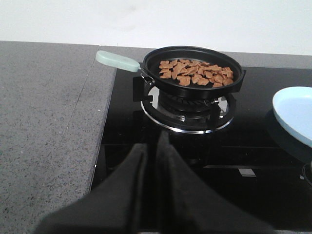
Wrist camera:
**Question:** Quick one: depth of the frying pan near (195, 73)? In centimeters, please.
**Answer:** 41.2 centimeters

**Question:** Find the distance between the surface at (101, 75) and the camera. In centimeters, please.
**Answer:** 53.8 centimeters

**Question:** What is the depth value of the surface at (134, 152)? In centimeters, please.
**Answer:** 10.6 centimeters

